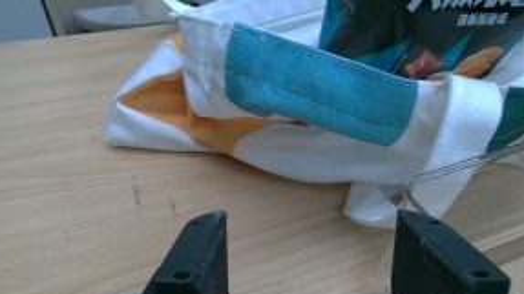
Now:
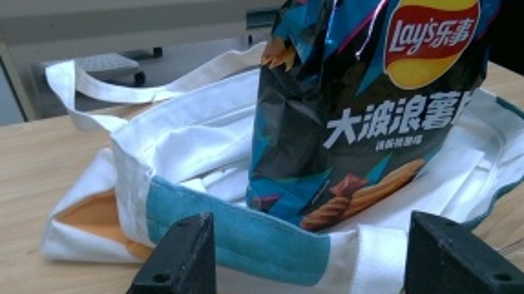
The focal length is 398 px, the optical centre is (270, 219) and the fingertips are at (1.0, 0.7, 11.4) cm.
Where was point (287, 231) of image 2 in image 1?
[372, 76]
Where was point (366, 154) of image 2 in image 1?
[446, 28]
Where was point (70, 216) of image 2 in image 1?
[133, 100]
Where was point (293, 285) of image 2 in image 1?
[367, 150]
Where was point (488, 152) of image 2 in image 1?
out of view
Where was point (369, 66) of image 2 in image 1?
out of view
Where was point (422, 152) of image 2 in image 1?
[503, 39]
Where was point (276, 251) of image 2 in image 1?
[359, 100]
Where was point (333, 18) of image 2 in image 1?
out of view
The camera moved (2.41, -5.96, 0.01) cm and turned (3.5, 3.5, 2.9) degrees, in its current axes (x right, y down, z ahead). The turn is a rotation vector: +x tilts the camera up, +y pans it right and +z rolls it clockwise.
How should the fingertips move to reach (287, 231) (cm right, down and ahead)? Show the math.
In image 1: (372, 76)
Lens distortion: small
With the camera's turn undone = (372, 76) rotated by (-3.5, -3.5, -2.9) degrees = (338, 100)
Shift in y = 100 - 231 = -131 px
Pixels from centre = 100 - 219 = -119 px
Depth = (focal length · move down - pixels from centre · move ahead) / shift = (398 · (-5.96) - (-119) · 0.01) / (-131) = (-2372.08 - (-1.19)) / (-131) = -2370.89 / (-131) = 18.1 cm
Right of the camera = (x - centre x) · depth / focal length = (287 - 270) · 18.1 / 398 = 0.8 cm
Down from the camera = (y - centre y) · depth / focal length = (231 - 219) · 18.1 / 398 = 0.5 cm
Offset = (right, down, depth) - fingertips = (0.8, 0.5, 18.1) - (1.0, 0.7, 11.4) = (-0.2, -0.2, 6.7) cm
If I closed now, would that point be between the fingertips? no
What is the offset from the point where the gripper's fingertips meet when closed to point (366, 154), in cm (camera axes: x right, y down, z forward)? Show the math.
In image 1: (446, 28)
Lens distortion: small
With the camera's turn undone = (446, 28) rotated by (-3.5, -3.5, -2.9) degrees = (405, 54)
Shift in y = 54 - 154 = -100 px
Pixels from centre = 54 - 219 = -165 px
Depth = (focal length · move down - pixels from centre · move ahead) / shift = (398 · (-5.96) - (-165) · 0.01) / (-100) = (-2372.08 - (-1.65)) / (-100) = -2370.43 / (-100) = 23.7 cm
Right of the camera = (x - centre x) · depth / focal length = (366 - 270) · 23.7 / 398 = 5.7 cm
Down from the camera = (y - centre y) · depth / focal length = (154 - 219) · 23.7 / 398 = -3.9 cm
Offset = (right, down, depth) - fingertips = (5.7, -3.9, 23.7) - (1.0, 0.7, 11.4) = (4.7, -4.6, 12.3) cm
If I closed now, would that point be between the fingertips? no
